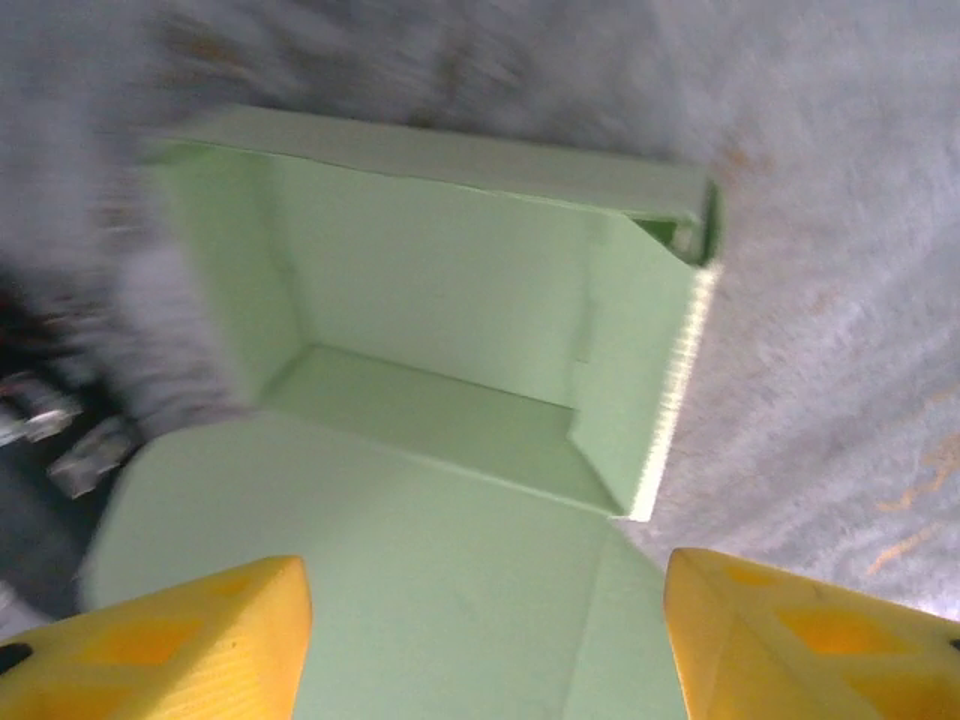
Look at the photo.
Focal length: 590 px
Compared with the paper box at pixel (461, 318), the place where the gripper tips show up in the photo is lower.
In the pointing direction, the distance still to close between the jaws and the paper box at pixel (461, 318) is 13 cm.
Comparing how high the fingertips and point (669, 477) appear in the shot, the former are lower.
